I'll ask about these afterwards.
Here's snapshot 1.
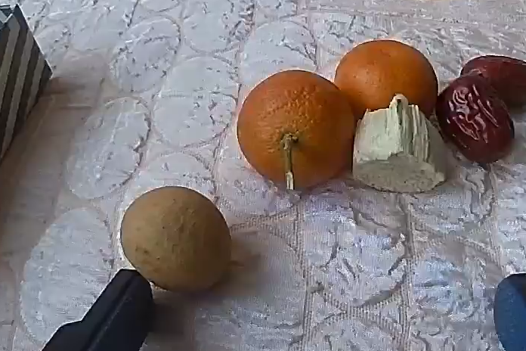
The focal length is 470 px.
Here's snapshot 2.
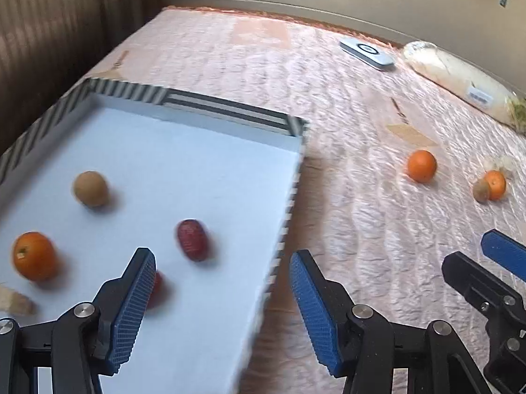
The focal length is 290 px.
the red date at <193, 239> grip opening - 2 centimeters.
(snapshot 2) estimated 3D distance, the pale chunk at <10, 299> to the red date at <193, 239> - 12 centimeters.
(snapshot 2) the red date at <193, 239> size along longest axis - 3 centimeters.
